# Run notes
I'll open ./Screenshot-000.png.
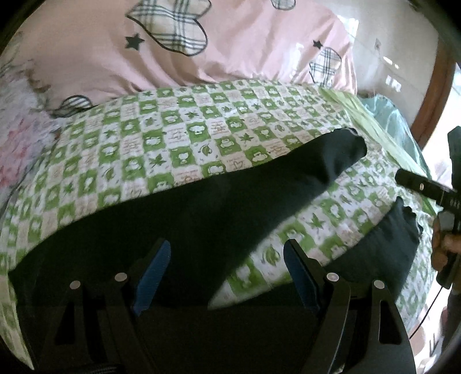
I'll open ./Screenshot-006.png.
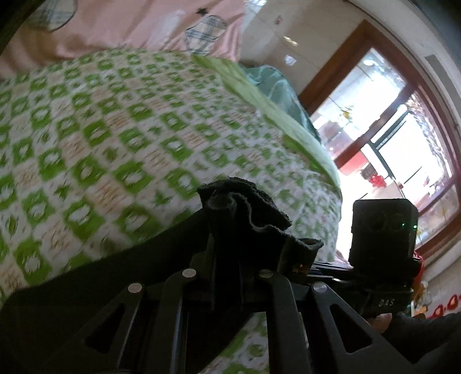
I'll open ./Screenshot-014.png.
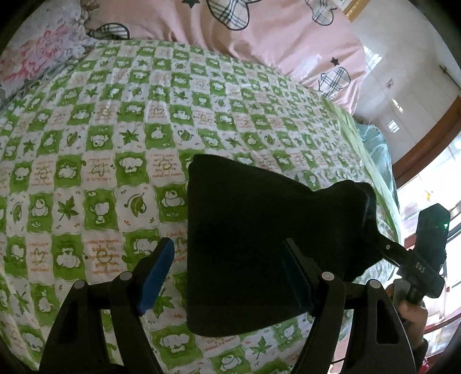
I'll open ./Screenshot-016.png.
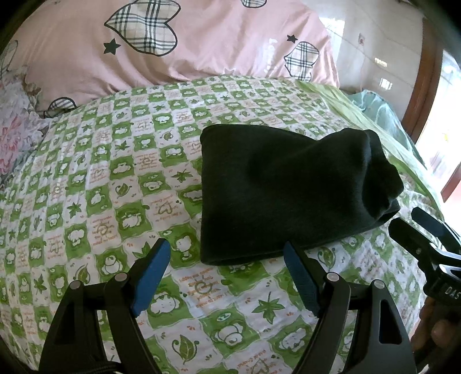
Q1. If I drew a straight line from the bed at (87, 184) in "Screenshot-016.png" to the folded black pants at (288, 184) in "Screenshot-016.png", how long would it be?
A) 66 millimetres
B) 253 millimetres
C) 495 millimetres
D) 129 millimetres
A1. B) 253 millimetres

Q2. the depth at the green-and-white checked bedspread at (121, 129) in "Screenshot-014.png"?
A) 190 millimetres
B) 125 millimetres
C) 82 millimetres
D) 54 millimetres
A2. A) 190 millimetres

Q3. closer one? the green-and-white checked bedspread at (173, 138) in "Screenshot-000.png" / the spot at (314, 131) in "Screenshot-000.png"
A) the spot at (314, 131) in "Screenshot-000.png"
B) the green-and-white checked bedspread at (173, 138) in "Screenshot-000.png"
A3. B) the green-and-white checked bedspread at (173, 138) in "Screenshot-000.png"

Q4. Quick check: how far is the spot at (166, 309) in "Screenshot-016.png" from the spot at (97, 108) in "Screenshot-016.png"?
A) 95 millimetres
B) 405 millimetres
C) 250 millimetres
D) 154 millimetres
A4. B) 405 millimetres

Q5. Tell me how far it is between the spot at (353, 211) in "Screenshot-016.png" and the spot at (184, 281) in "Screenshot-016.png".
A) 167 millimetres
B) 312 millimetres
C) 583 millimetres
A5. A) 167 millimetres

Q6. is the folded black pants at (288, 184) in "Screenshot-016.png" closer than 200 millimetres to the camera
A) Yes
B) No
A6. A) Yes

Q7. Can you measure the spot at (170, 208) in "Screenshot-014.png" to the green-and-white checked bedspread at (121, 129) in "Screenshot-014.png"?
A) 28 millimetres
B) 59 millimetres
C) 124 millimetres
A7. C) 124 millimetres

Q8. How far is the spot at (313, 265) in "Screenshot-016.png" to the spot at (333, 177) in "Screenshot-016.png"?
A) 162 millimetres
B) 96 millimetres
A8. B) 96 millimetres

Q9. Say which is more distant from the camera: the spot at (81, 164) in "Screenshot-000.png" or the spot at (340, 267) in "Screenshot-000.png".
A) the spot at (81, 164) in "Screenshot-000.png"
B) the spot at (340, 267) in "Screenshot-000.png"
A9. A) the spot at (81, 164) in "Screenshot-000.png"

